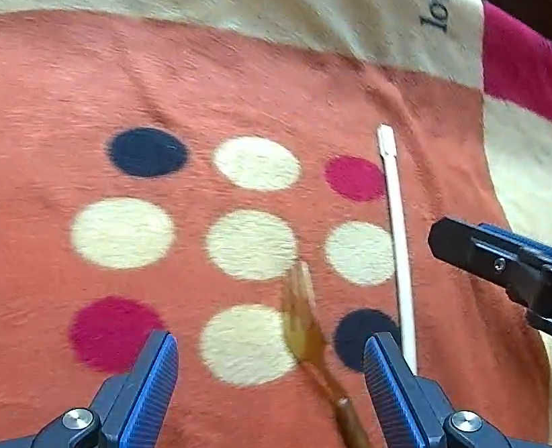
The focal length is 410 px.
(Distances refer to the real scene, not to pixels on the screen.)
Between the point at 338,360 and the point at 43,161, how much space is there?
5.89 inches

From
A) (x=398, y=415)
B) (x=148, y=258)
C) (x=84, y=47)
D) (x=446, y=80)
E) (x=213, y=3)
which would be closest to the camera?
(x=398, y=415)

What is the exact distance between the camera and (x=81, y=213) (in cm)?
15.3

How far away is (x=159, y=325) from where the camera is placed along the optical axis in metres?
0.144

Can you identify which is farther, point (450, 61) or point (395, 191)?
point (450, 61)

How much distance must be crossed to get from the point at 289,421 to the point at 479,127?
23.6 cm

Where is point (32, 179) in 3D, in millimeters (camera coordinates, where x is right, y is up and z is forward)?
(-101, 20, 151)

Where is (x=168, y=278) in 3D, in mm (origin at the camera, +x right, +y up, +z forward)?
(-41, -21, 153)

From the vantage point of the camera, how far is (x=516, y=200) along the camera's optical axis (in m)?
0.253

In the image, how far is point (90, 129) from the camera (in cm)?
17.0

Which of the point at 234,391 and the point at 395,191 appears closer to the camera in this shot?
the point at 234,391

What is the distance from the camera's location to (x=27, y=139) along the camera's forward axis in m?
0.158

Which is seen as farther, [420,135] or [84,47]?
[420,135]

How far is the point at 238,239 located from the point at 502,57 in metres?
0.267

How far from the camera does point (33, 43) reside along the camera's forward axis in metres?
0.179

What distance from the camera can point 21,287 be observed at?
13.1 centimetres

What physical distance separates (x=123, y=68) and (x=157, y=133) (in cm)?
4.5

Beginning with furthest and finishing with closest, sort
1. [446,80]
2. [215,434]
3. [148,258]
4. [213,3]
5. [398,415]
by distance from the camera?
[446,80]
[213,3]
[148,258]
[215,434]
[398,415]

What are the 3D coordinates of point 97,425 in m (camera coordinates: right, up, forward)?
(-0.038, -0.042, 0.074)

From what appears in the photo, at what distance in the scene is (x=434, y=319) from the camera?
7.28 inches

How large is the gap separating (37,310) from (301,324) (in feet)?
0.336

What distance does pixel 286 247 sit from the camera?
0.578ft

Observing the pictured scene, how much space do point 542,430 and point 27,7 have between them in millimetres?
375
